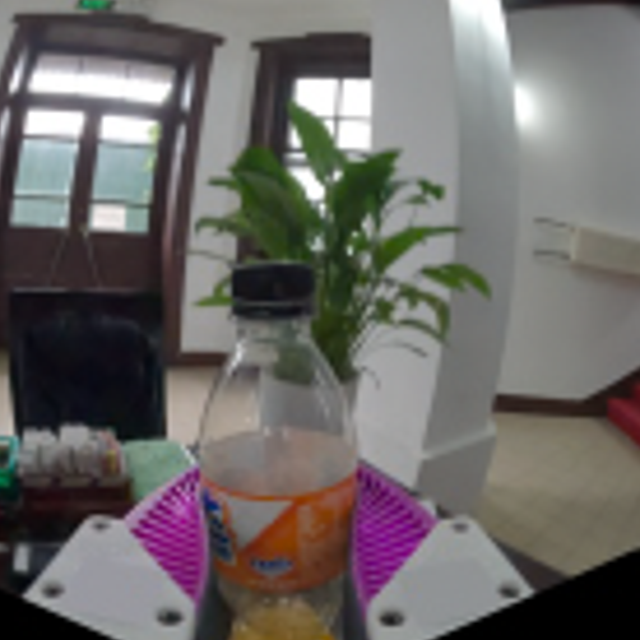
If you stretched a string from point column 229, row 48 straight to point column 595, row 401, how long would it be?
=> 475.5 cm
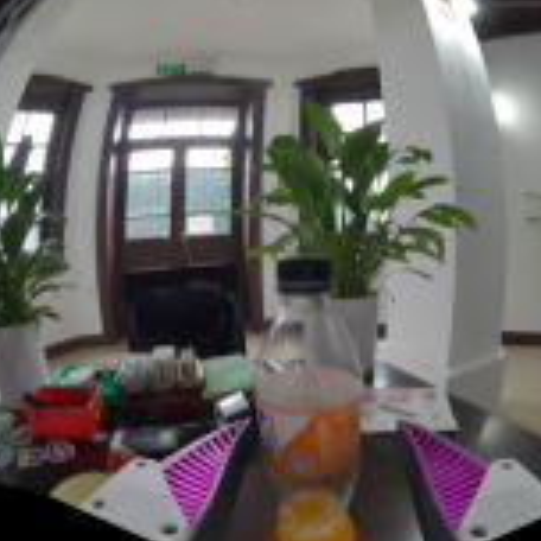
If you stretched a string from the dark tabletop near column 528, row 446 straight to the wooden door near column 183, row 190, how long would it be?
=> 398.3 cm
